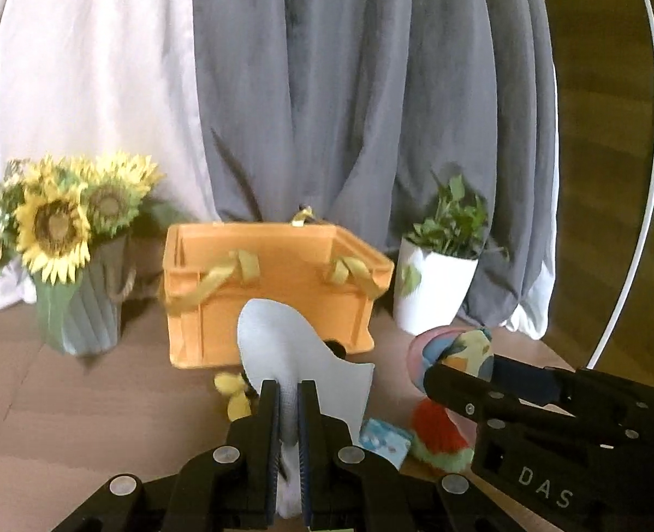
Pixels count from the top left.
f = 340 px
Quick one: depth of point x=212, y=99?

~48.7 centimetres

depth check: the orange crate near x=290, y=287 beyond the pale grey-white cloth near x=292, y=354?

Yes

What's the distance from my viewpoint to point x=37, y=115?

~31.9 centimetres

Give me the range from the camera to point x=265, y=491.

~6.3 centimetres

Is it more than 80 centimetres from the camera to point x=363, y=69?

No

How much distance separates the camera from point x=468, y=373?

~15.9 centimetres

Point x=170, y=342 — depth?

~39.0 centimetres

